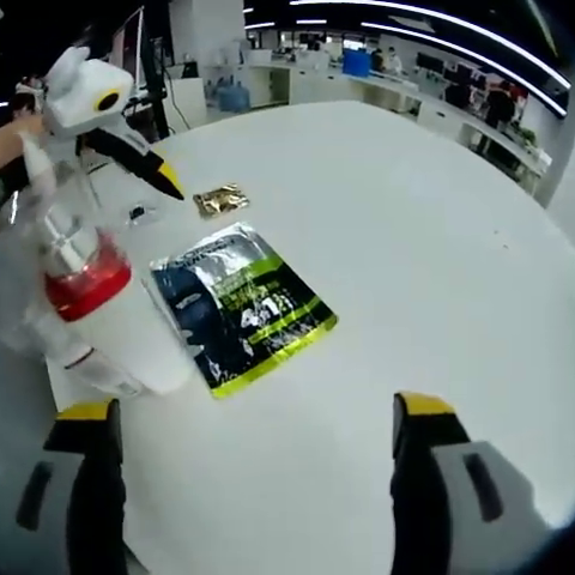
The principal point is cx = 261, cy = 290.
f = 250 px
Operator: In centimeters, what is the displacement from the camera's optical center to the white tube? Use the axes x right, y down, z forward.
Robot: (-5.8, 3.6, 12.0)
Operator: Taking the camera as the origin, where is the sachet? Express it as x, y, z in centimeters along x right, y down, z forward.
Robot: (-1.8, 1.7, 21.4)
Operator: Using the camera axes x right, y down, z forward, what are the x, y, z coordinates of the gold packet in centimeters?
Robot: (-5.2, -11.7, 31.9)
